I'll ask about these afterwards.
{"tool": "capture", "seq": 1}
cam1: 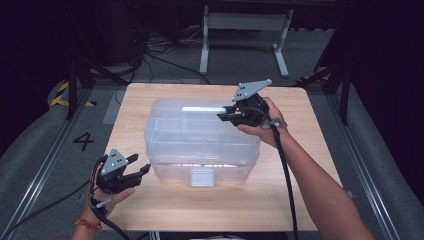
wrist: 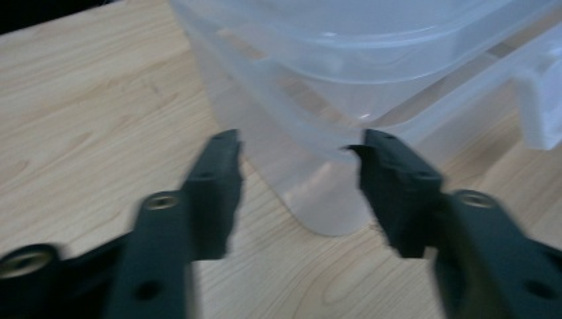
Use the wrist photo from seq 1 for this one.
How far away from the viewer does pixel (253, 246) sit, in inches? Its depth is about 7.5 in.
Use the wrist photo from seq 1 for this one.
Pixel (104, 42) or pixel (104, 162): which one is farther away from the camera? My answer is pixel (104, 42).
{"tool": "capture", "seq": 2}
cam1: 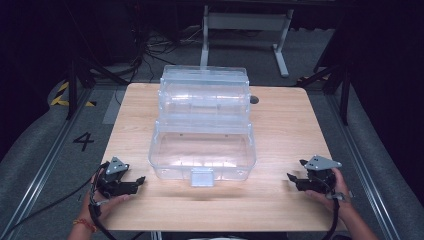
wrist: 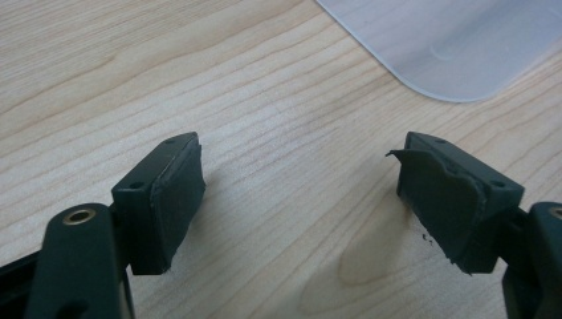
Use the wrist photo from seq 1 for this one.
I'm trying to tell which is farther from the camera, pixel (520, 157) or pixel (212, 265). Pixel (520, 157) is the more distant one.
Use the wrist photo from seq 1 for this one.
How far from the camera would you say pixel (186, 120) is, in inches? Maybe 10.2 in.
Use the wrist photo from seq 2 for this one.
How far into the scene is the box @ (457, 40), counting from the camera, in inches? Close to 5.4 in.
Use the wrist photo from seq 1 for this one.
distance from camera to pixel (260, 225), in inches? 7.9 in, roughly.
